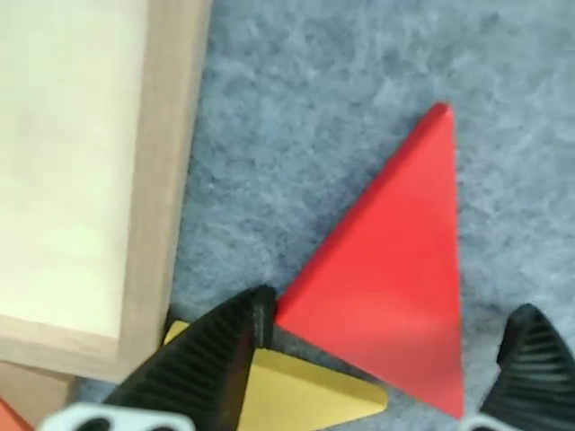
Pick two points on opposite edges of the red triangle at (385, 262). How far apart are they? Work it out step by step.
Real size ≈ 3.7 cm
Opposite edges: (306, 265), (456, 260)
Size in the image = √((456 - 306)² + (265 - 260)²) = 150 px
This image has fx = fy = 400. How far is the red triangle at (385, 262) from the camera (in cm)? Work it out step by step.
Depth = focal length × real size / size in the image = 400 × 3.7 / 150 = 9.9 cm
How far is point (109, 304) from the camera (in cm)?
11.6
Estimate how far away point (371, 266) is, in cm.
9.9
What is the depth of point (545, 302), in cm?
11.4
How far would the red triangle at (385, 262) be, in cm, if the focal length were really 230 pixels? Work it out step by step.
Depth = focal length × real size / size in the image = 230 × 3.7 / 150 = 5.7 cm
